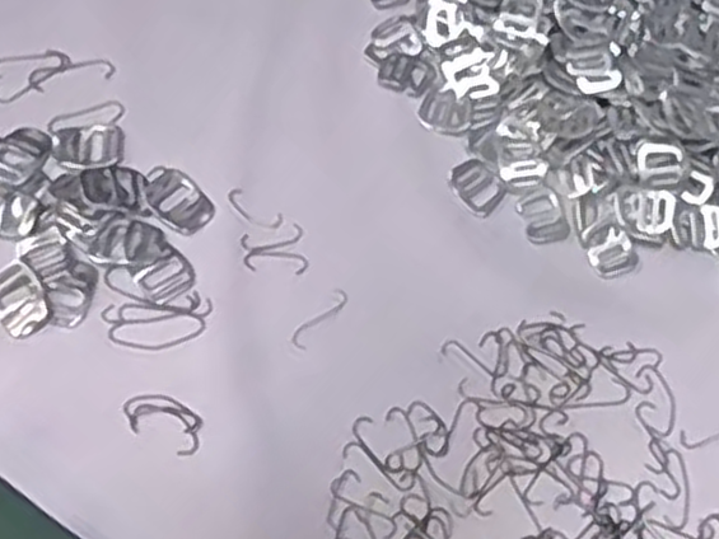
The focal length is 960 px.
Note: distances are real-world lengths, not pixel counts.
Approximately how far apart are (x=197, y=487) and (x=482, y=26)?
1.050 feet

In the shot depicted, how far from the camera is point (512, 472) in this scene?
0.48m

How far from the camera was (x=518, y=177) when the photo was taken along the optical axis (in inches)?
21.89

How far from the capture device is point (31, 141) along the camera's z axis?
0.56m

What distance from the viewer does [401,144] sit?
22.30 inches

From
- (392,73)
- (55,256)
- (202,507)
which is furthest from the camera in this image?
(392,73)

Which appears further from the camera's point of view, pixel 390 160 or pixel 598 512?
pixel 390 160

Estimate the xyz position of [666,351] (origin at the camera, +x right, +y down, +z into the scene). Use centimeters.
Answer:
(16.6, 4.4, 51.2)

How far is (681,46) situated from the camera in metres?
0.55

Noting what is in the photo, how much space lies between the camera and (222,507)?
47.4cm

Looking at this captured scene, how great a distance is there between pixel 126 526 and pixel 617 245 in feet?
0.98

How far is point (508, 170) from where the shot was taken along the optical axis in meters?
0.56

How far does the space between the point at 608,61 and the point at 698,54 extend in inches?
2.02

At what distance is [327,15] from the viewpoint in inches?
23.83

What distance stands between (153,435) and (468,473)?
0.524 feet

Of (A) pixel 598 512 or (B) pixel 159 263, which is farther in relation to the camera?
(B) pixel 159 263

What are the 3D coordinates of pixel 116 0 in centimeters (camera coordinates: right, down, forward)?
(-15.2, -16.9, 60.9)

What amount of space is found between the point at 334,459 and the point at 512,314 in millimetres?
125

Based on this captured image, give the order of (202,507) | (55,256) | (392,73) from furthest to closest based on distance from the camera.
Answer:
1. (392,73)
2. (55,256)
3. (202,507)

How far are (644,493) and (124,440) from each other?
0.862ft

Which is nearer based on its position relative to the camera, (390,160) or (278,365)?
(278,365)

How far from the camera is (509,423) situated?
494mm

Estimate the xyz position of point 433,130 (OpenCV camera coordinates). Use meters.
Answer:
(0.044, -0.083, 0.571)
